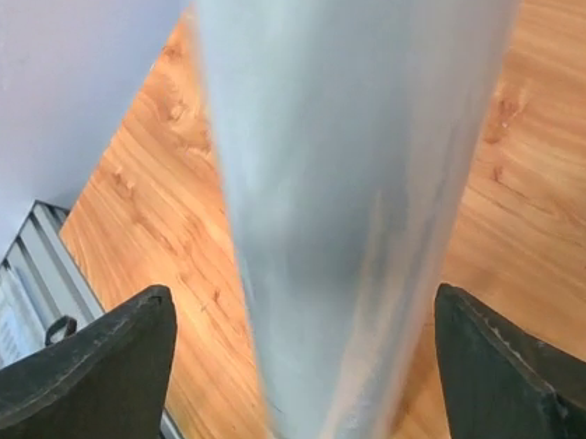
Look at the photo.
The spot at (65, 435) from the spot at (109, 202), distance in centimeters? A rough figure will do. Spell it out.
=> forty-seven centimetres
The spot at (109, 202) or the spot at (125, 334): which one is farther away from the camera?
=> the spot at (109, 202)
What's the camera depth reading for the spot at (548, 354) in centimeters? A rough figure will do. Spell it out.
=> ten centimetres
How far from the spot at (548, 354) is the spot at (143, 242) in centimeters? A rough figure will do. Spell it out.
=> forty-two centimetres
